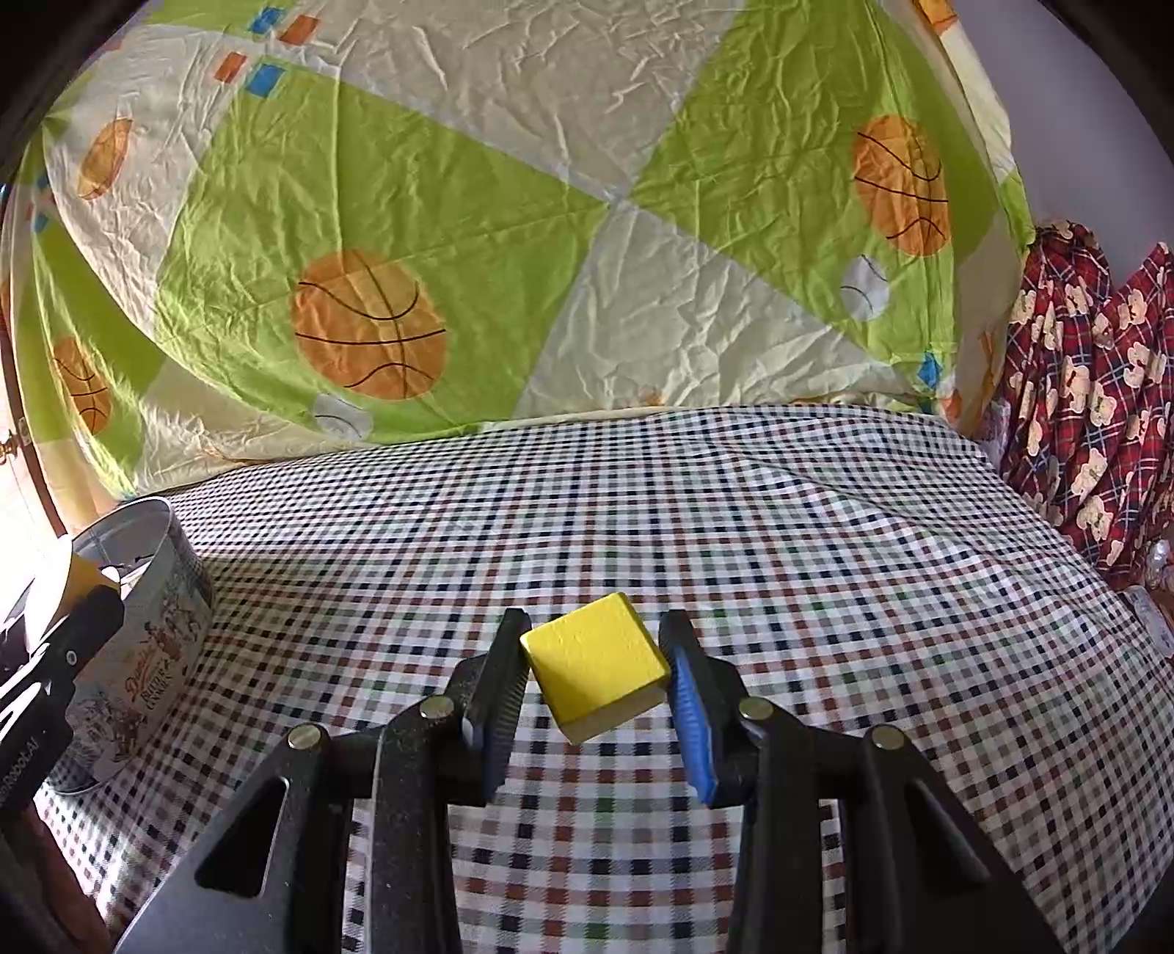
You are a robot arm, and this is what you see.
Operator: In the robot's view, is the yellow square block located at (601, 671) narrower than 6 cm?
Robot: yes
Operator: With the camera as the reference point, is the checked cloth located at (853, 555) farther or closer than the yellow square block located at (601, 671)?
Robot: farther
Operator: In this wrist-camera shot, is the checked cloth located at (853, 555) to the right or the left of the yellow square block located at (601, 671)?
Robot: right
